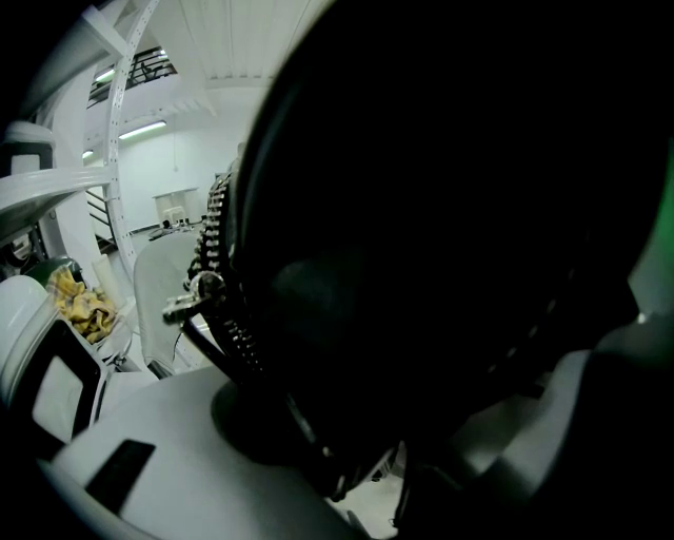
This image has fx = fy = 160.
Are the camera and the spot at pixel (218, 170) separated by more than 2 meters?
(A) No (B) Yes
(B) Yes
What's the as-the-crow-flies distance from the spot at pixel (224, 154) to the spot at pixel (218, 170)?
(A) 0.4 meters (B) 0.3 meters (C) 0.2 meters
(A) 0.4 meters
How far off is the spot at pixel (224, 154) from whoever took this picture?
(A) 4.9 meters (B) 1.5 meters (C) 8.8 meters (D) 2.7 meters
(D) 2.7 meters
